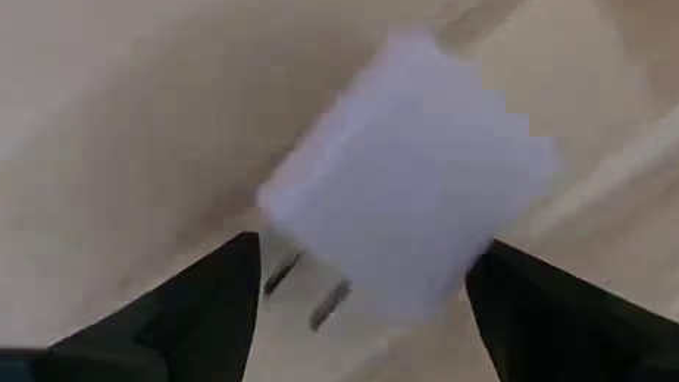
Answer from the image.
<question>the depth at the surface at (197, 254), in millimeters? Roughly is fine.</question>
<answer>109</answer>
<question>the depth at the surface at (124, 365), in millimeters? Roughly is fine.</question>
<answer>46</answer>
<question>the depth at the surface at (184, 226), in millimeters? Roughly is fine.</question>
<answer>107</answer>
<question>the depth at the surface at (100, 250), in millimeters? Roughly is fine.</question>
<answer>105</answer>
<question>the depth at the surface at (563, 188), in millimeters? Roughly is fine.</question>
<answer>119</answer>
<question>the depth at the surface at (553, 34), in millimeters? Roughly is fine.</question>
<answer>111</answer>
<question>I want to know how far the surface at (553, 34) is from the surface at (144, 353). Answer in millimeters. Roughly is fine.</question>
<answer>106</answer>
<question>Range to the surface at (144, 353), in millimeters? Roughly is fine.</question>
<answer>56</answer>
